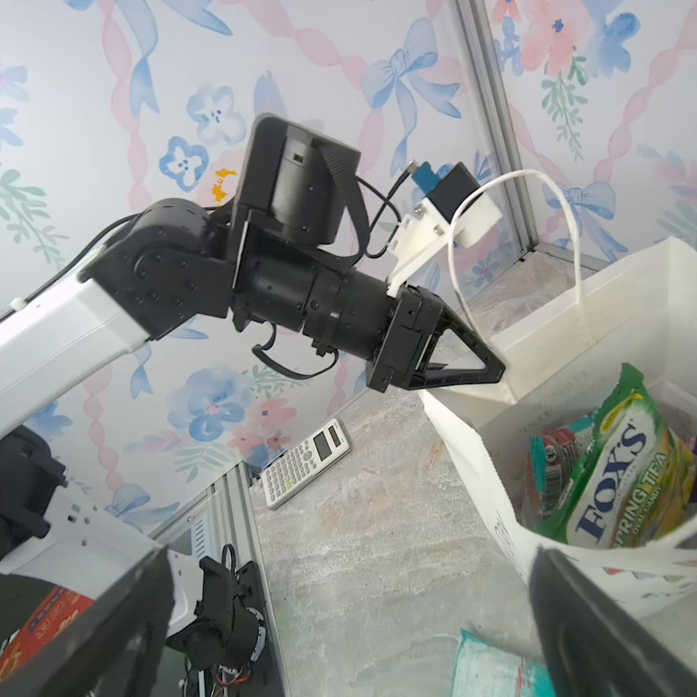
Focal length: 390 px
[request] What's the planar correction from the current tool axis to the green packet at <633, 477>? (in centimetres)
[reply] It's 19.0 centimetres to the right and 10.2 centimetres down.
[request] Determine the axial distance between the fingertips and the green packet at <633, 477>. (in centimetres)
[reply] About 13.3 centimetres.
